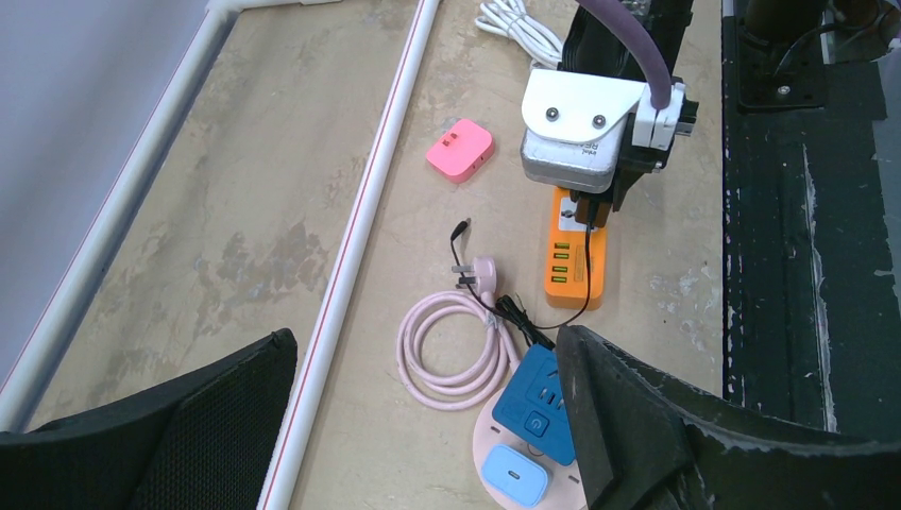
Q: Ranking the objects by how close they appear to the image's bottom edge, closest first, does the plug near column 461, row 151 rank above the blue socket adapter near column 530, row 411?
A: no
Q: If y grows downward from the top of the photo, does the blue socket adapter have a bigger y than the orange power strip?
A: yes
